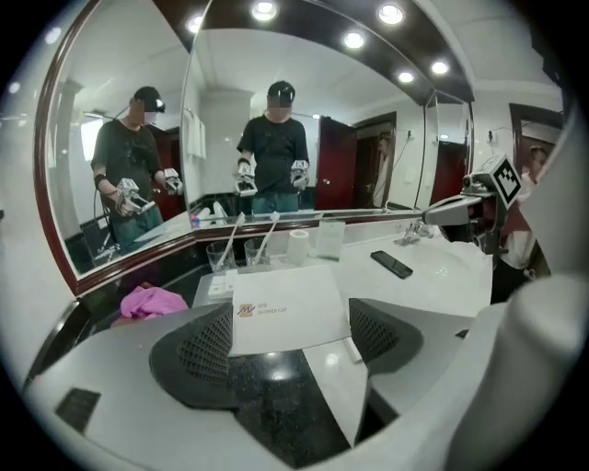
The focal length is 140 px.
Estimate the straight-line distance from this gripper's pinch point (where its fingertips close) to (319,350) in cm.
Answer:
20.0

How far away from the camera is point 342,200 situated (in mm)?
2020

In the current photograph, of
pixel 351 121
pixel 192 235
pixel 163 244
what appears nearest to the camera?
pixel 163 244

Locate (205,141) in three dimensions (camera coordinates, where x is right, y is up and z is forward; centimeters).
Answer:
(-96.7, 105.2, 127.4)

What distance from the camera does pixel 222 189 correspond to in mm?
1585

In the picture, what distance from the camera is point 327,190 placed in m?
1.836

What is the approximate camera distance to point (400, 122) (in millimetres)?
1027

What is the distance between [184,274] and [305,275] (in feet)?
1.493

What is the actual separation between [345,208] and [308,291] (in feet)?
7.319

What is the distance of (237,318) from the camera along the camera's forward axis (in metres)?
0.080

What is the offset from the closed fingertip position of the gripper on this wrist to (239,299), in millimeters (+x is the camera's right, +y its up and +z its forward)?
(-43, 7, -22)

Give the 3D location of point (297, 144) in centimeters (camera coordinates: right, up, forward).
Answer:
(5.6, 66.8, 94.9)

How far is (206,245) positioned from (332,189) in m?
1.821

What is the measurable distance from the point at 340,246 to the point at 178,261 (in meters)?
0.539

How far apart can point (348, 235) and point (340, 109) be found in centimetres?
205.4

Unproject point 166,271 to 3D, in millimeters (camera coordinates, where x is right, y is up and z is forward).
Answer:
(-365, -115, 320)

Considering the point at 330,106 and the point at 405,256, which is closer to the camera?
the point at 405,256

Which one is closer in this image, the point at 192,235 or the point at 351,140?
the point at 192,235

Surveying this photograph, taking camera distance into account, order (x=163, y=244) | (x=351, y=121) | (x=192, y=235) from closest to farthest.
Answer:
(x=163, y=244)
(x=192, y=235)
(x=351, y=121)

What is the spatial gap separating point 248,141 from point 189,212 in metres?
0.814

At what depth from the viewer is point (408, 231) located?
647mm

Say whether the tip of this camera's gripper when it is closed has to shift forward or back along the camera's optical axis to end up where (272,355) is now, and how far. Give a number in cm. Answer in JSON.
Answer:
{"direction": "forward", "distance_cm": 9.1}

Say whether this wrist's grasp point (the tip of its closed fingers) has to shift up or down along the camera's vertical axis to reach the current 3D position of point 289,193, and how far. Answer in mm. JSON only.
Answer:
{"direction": "up", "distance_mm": 369}

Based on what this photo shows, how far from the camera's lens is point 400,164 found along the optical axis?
3.897ft

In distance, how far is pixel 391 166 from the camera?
51.32 inches

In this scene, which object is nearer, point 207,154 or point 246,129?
point 246,129

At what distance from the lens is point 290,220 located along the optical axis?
19.05 inches
